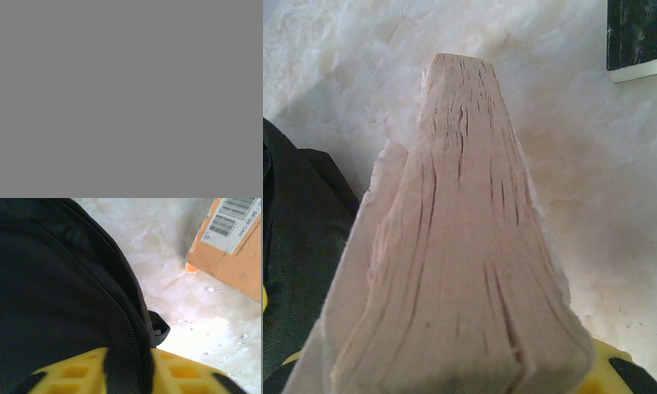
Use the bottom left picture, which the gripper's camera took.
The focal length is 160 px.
direct distance the large soft black fabric backpack at (49, 300)–the spot at (50, 319) - 1.6 centimeters.
depth separation the large soft black fabric backpack at (49, 300) to the spot at (179, 250) - 5.3 centimeters.
the spot at (173, 301) depth value - 19.1 centimeters.
